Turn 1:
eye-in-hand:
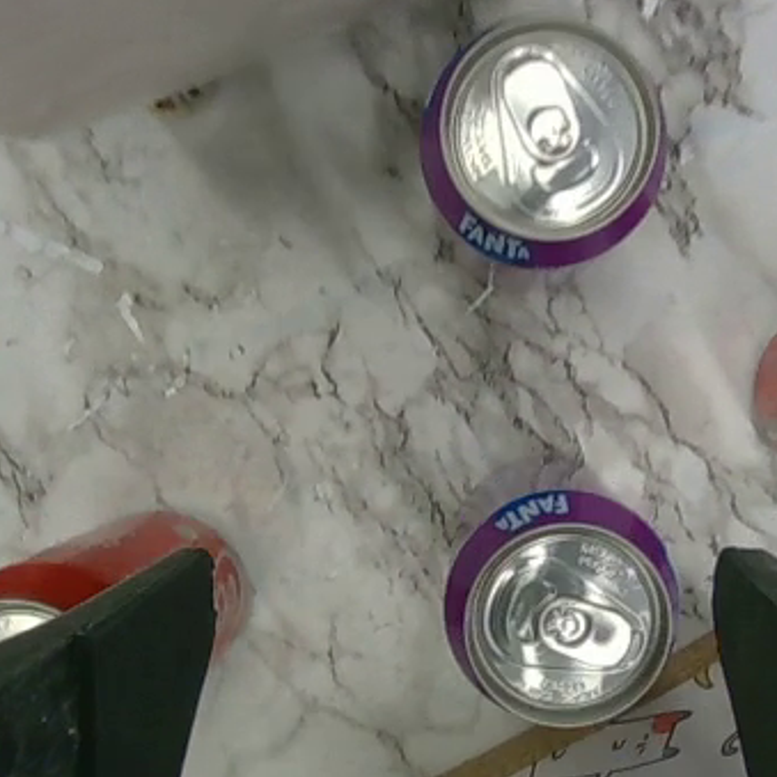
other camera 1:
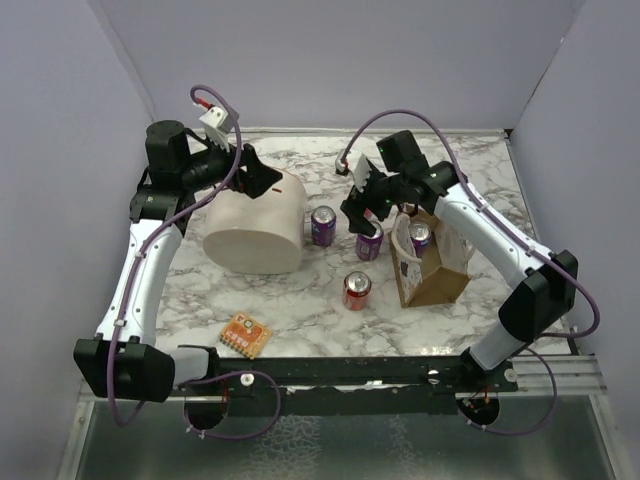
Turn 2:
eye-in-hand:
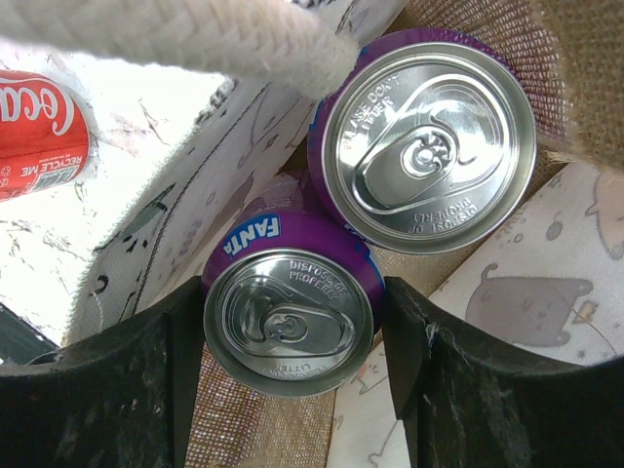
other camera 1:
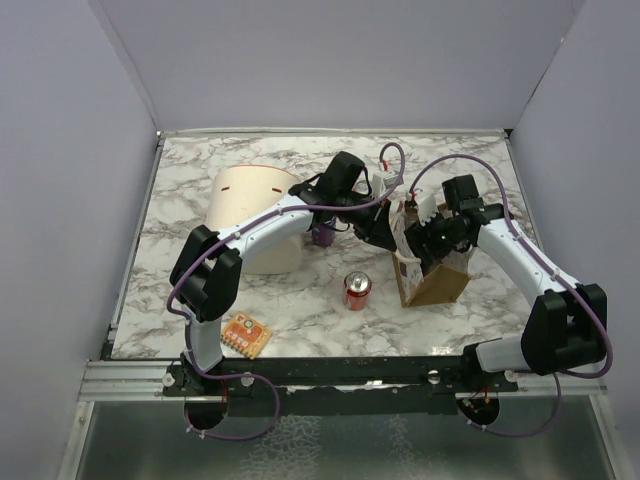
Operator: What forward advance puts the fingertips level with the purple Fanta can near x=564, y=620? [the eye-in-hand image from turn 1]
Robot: 1.3 in from the fingertips.
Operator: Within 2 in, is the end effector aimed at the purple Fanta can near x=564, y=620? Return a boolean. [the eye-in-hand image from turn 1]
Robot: False
